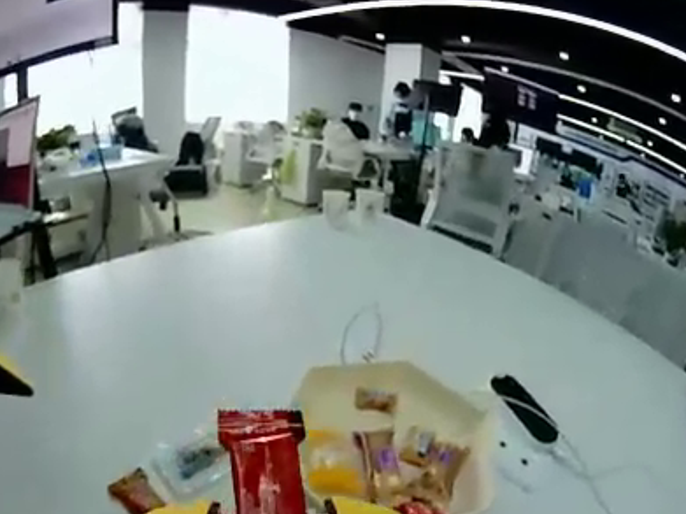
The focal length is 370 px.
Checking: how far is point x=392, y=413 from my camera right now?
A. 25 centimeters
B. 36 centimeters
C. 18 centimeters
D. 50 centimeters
B
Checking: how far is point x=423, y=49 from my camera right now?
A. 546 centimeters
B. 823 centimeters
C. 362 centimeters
A
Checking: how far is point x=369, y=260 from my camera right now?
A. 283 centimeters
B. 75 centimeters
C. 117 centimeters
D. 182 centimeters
B
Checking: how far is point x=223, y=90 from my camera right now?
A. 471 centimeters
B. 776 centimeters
A
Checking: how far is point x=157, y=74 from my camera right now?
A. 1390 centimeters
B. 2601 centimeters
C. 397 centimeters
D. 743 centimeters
C
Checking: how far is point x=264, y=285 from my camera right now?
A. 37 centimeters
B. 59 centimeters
B
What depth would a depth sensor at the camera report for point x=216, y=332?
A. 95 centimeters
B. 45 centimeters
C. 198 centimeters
B
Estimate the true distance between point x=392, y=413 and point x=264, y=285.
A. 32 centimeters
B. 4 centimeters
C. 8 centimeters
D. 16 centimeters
A
